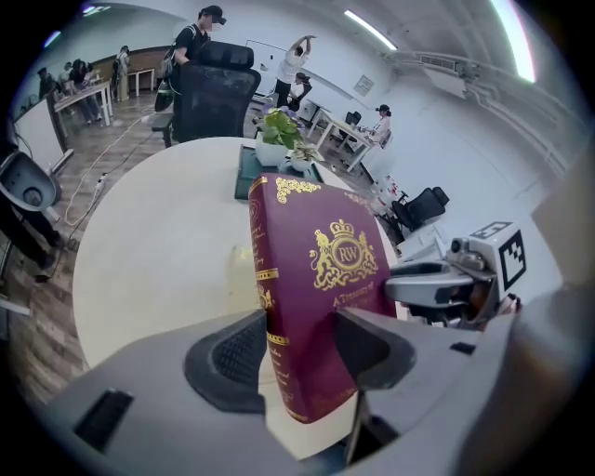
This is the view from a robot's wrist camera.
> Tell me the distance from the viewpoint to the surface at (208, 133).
0.757 metres
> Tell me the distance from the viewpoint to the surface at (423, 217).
1.809 metres
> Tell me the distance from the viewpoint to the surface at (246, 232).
0.306 metres
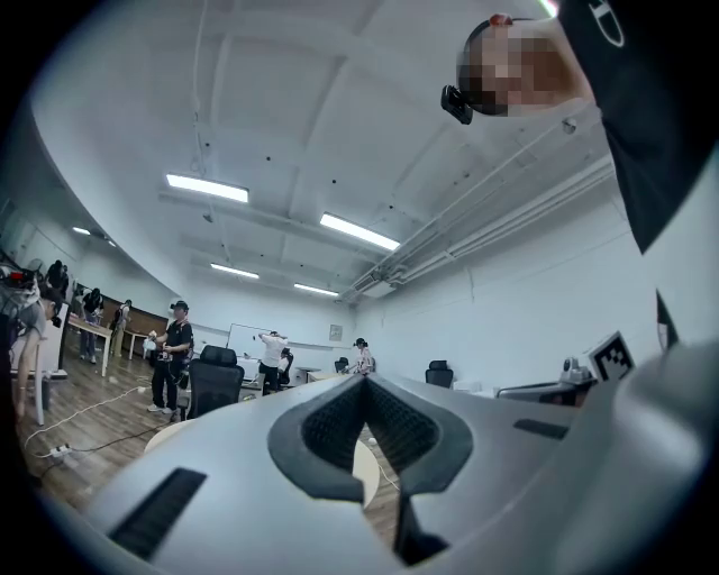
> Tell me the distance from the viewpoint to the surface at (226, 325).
4.153 metres
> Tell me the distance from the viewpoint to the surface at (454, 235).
2.996 metres
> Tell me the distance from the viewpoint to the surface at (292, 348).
4.943 metres
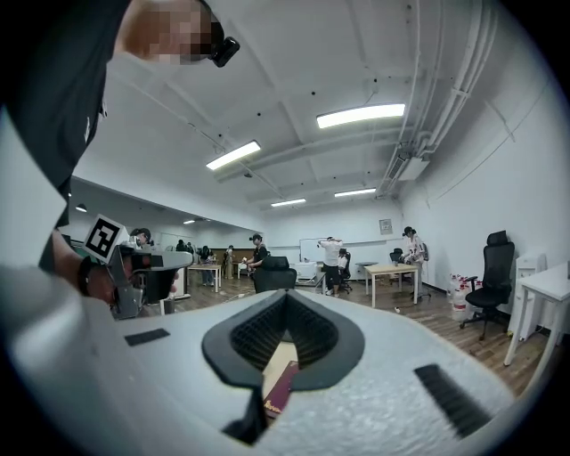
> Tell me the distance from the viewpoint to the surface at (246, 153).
2.093 metres
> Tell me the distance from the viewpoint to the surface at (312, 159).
3.305 metres
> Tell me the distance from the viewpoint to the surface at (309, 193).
4.478 metres
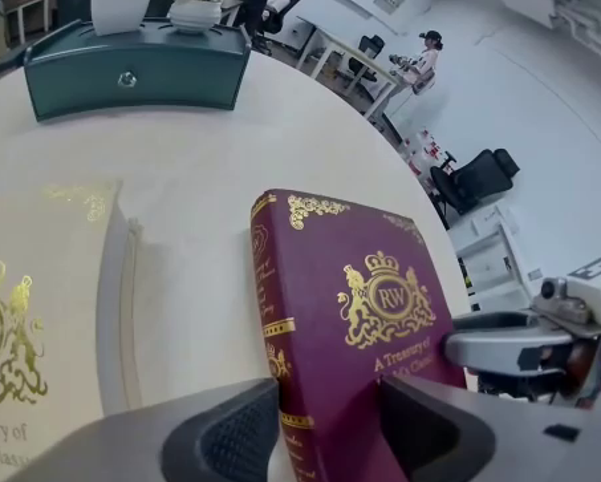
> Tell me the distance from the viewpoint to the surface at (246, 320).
0.125 metres
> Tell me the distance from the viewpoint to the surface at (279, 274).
0.099 metres
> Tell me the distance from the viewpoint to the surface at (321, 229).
0.116 metres
